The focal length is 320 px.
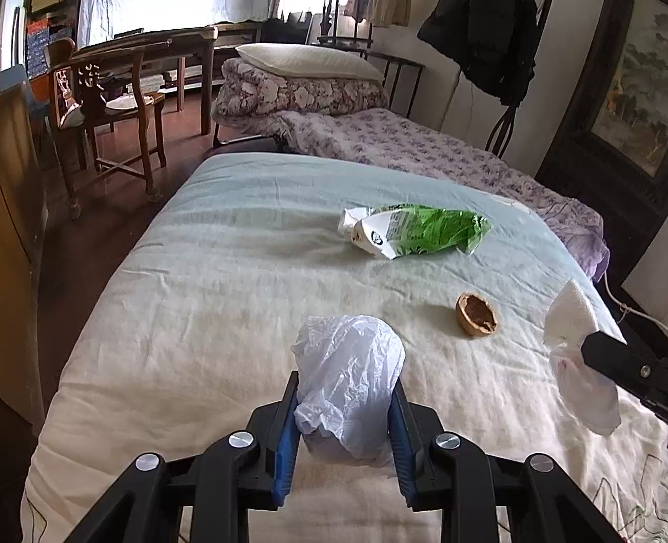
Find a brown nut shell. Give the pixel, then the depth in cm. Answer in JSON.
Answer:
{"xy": [476, 314], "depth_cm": 20.8}

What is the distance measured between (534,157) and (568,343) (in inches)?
58.26

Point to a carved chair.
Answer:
(103, 107)

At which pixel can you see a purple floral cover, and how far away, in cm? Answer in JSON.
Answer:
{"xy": [427, 148], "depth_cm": 119.5}

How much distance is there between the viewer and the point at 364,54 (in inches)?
64.93

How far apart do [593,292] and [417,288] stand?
0.24 m

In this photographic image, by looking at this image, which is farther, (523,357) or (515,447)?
(523,357)

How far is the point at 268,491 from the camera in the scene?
5.8 cm

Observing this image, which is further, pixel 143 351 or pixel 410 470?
pixel 143 351

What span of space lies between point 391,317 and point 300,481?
0.385 ft

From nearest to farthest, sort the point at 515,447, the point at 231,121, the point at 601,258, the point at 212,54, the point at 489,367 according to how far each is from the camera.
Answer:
the point at 515,447 → the point at 489,367 → the point at 601,258 → the point at 231,121 → the point at 212,54

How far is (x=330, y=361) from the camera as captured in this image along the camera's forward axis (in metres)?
0.10

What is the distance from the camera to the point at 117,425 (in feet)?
0.39

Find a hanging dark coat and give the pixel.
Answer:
[488, 30]

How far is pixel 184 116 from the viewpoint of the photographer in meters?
2.11

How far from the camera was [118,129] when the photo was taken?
1.90 m

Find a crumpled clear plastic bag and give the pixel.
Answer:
(350, 368)

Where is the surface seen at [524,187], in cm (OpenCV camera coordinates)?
(69.1, -32.7, 98.4)

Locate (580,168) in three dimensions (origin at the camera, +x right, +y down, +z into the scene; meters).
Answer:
(0.999, -0.454, 0.956)

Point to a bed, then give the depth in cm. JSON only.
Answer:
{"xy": [221, 281], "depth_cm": 20.3}

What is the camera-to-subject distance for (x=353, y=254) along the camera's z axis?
245 millimetres

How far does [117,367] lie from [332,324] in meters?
0.13

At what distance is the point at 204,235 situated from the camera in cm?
23.8
